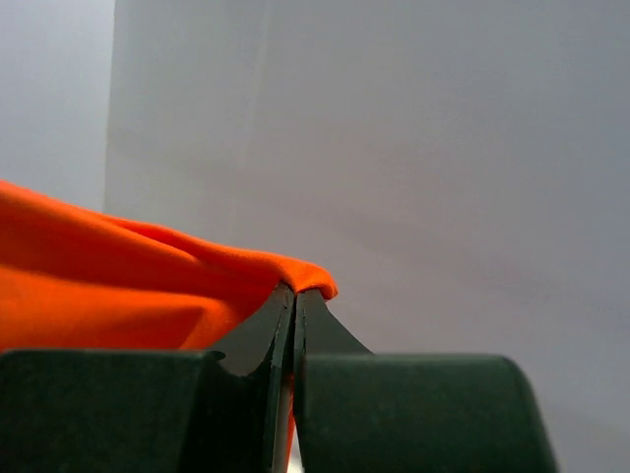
quick check: the surface at <438, 291> or the surface at <65, 136> closer to cam?
The surface at <438, 291>.
quick check: the surface at <506, 303> or the surface at <49, 145> closer to cam?
The surface at <506, 303>.
quick check: the surface at <410, 156> or the surface at <216, 225> closer to cam?
The surface at <410, 156>.
is the camera less than 1.4 m away from the surface at <481, 306>
Return a boolean.
True
dist the surface at <438, 291> to the surface at <65, 136> in m?
0.820 m.
